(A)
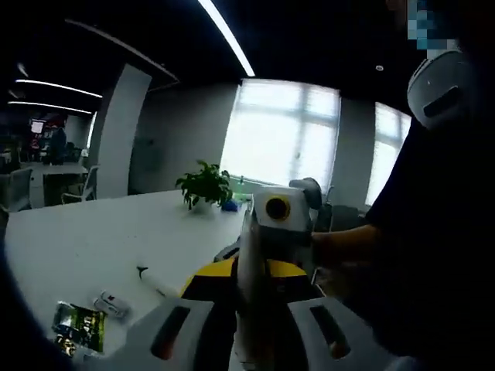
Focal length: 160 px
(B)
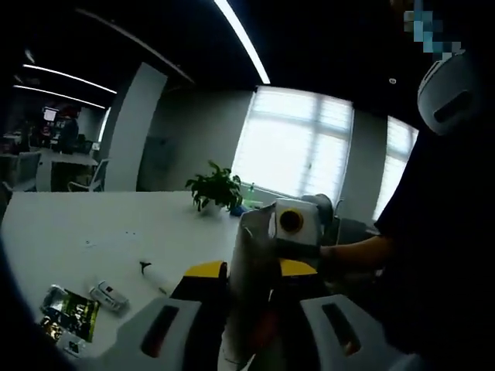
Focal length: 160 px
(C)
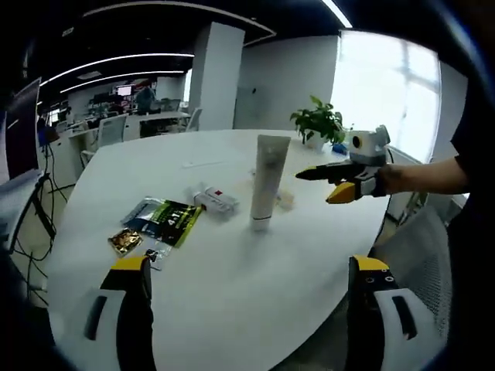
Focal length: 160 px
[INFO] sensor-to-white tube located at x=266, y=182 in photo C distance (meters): 0.3
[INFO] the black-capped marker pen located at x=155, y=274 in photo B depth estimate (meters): 0.4
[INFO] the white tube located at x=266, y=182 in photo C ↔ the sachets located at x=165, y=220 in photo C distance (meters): 0.2
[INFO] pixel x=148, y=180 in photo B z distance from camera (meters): 3.3
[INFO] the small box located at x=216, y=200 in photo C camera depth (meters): 0.3
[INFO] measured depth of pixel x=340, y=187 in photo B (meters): 2.2
